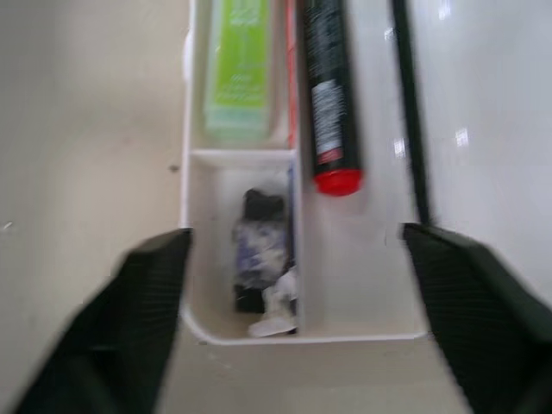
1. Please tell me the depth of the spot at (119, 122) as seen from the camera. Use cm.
Around 14.5 cm.
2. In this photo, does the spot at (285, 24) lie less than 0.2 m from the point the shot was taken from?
Yes.
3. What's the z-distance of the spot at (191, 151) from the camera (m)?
Around 0.137 m.
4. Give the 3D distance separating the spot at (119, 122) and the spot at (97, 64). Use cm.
Around 3.1 cm.
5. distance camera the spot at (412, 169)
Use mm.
Around 139 mm.
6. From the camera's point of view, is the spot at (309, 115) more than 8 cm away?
Yes.
